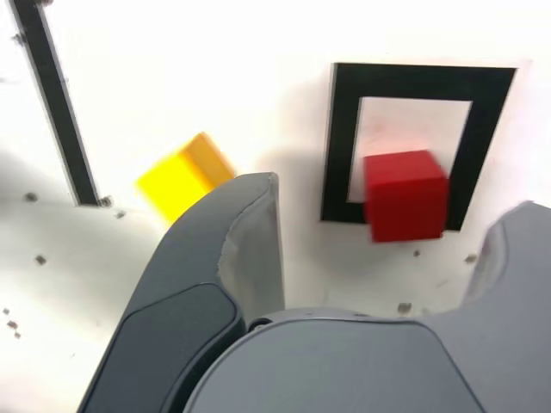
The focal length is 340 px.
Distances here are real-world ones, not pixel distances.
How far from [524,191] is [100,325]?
0.380 metres

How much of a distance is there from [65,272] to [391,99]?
0.306 metres

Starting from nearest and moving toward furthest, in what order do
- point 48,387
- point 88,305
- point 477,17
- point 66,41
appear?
point 477,17 < point 66,41 < point 88,305 < point 48,387

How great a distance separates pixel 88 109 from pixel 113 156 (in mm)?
34

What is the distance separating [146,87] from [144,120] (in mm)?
22

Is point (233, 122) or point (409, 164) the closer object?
point (409, 164)

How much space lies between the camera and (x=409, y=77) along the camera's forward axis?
0.617ft

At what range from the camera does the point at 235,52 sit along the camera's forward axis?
0.193 m

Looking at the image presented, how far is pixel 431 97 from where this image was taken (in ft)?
0.628

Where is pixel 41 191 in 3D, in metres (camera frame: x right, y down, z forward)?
(-0.182, -0.012, 0.263)

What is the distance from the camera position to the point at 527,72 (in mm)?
179

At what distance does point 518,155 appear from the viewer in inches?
7.90

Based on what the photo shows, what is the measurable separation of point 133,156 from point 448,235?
9.02 inches

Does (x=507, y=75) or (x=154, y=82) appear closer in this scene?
(x=507, y=75)

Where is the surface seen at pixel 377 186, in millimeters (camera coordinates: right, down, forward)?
(56, -11, 181)

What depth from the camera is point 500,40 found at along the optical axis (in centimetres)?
17.4

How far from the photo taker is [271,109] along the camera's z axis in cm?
20.7

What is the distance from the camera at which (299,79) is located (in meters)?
0.196

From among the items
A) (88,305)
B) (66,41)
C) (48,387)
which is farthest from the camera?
(48,387)

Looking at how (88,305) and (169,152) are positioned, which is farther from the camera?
(88,305)

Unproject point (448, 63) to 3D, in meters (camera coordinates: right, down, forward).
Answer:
(0.096, -0.079, 0.182)

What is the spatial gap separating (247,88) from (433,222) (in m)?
0.133

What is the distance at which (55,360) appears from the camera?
0.379 meters
